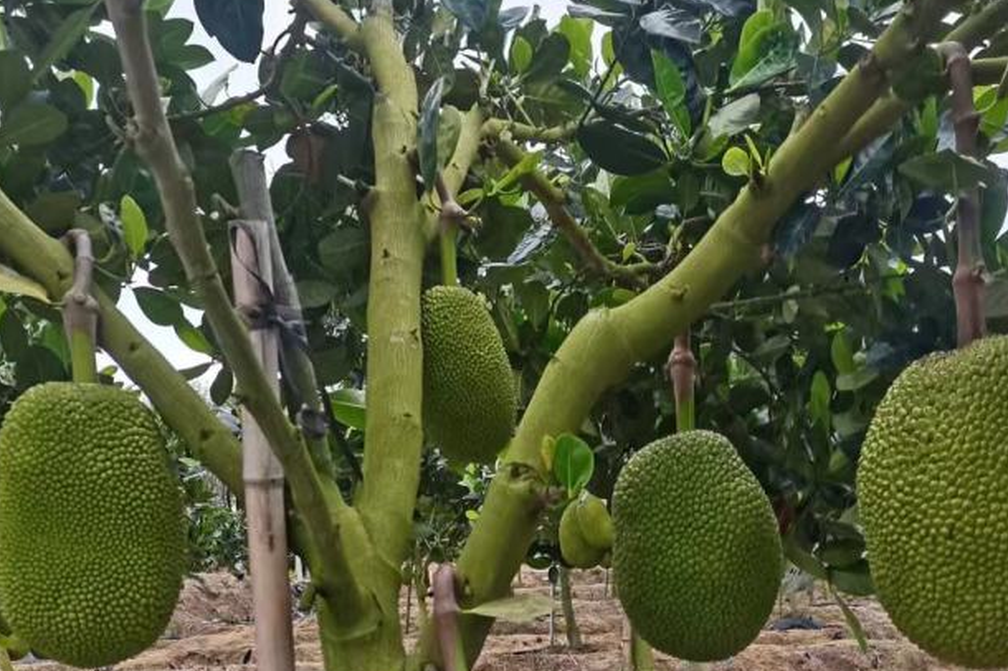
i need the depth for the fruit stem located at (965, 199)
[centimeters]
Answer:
170.3 cm or so.
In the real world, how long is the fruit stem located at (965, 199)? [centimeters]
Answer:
around 28.9 cm
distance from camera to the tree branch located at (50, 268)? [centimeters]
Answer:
It's about 194.7 cm away.
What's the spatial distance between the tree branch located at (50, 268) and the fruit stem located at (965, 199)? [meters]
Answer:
It comes to 0.975 m.
